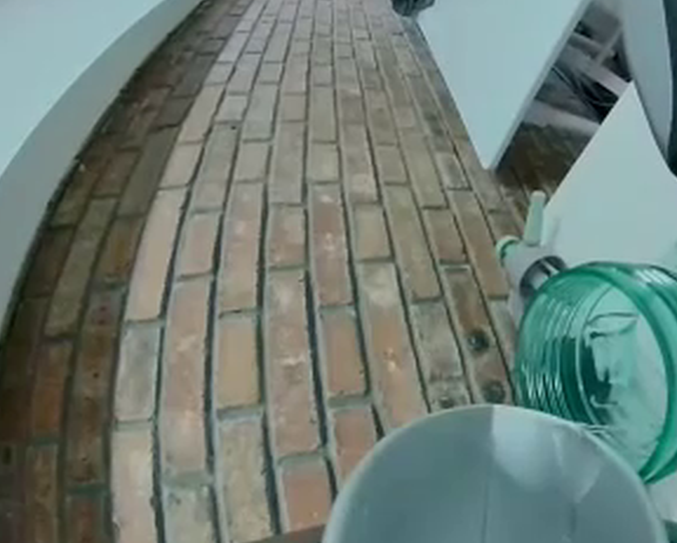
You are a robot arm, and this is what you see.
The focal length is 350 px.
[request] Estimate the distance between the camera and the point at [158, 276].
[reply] approx. 50.1 centimeters
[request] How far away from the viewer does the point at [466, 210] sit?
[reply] approx. 56.3 centimeters
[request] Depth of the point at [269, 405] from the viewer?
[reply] approx. 37.8 centimeters
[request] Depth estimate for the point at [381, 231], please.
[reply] approx. 53.2 centimeters
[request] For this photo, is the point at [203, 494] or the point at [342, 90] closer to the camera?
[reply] the point at [203, 494]
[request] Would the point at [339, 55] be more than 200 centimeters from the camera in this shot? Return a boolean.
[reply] false
